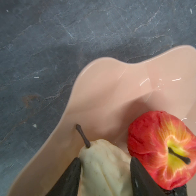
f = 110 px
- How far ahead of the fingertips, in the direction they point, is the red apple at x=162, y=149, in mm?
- About 8 mm
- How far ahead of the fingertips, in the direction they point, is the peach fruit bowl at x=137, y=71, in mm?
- About 50 mm
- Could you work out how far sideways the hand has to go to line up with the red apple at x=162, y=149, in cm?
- 5.2 cm right
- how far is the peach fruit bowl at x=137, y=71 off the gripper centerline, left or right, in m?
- 0.033 m right
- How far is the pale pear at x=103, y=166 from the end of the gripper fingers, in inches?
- About 0.5 in
